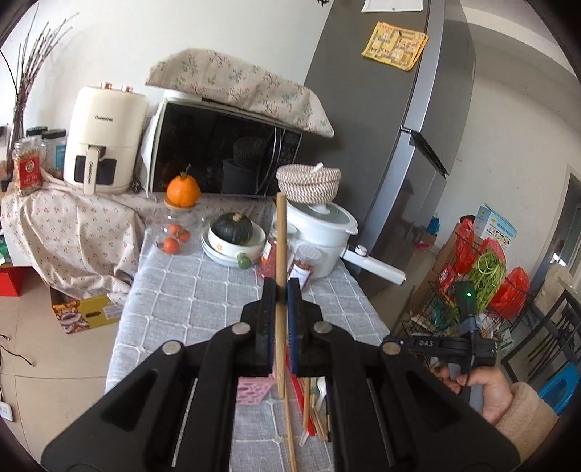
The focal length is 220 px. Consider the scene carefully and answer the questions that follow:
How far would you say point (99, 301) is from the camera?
19.08 inches

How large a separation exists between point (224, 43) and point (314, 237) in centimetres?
83.4

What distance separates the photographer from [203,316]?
39.4 cm

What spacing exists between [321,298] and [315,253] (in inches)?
5.22

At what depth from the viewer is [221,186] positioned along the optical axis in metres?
0.647

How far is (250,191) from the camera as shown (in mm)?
721

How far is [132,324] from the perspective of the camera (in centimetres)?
30.8

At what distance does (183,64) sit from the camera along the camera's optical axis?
1.191ft

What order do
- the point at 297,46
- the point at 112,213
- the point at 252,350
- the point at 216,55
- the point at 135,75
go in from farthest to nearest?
the point at 297,46, the point at 135,75, the point at 112,213, the point at 216,55, the point at 252,350

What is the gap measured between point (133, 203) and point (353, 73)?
91.2 centimetres

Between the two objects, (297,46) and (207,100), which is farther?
(297,46)

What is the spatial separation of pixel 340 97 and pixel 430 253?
2.438 metres

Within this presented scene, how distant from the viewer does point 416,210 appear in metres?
0.882

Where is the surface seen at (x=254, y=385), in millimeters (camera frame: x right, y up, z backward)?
(-32, -194, -226)

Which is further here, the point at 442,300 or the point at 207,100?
the point at 442,300

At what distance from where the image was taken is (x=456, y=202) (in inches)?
83.85

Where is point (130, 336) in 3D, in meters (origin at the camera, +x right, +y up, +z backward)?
(-0.258, -0.185, -0.286)

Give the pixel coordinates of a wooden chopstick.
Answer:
[280,232]
